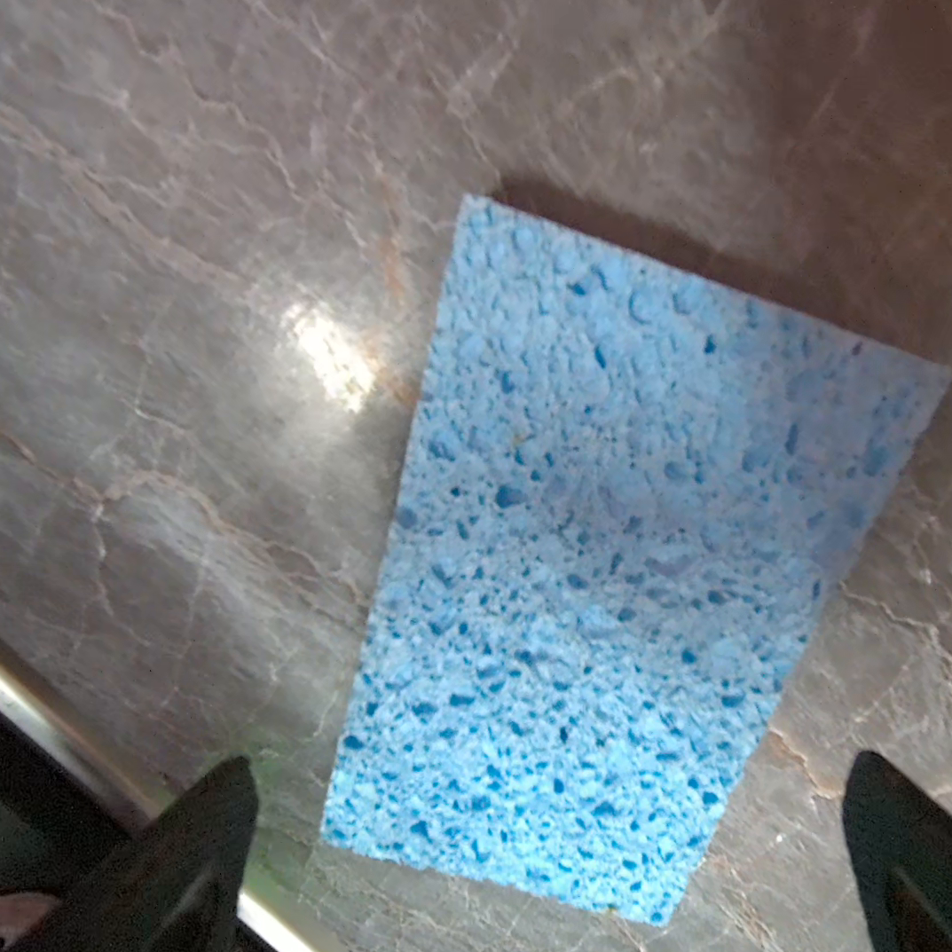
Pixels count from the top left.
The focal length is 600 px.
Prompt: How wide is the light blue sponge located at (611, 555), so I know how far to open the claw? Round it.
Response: The width across the light blue sponge located at (611, 555) works out to 7 cm.

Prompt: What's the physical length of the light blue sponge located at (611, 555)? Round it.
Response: The longest side of the light blue sponge located at (611, 555) is approximately 12 cm.

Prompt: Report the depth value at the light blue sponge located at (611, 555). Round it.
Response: The range from the camera to the light blue sponge located at (611, 555) is 10 cm.

